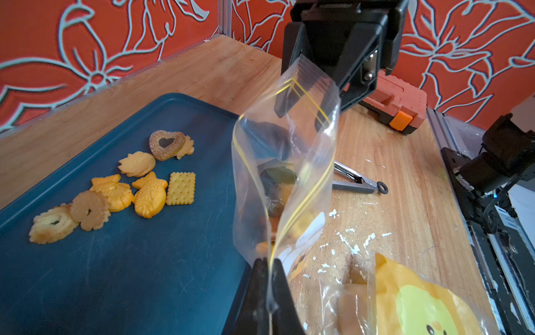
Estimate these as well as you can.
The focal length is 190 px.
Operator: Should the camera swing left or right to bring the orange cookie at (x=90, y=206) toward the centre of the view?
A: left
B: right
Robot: A
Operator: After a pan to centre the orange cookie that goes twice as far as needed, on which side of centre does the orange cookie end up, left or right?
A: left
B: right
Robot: B
